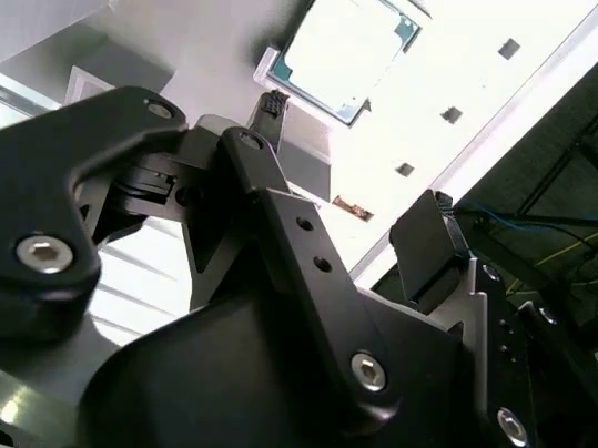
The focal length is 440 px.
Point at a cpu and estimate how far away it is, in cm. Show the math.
Location: (343, 50)
Opposite edges: (303, 20), (383, 78)
Span in the image = sqrt((383 - 303)^2 + (78 - 20)^2) = 99 px
Real span ≈ 4.5 cm
Distance = focal length * real span / span in the image = 440 * 4.5 / 99 = 20.0 cm
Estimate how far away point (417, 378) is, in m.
0.08
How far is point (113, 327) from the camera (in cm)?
35.2
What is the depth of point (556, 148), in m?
1.12
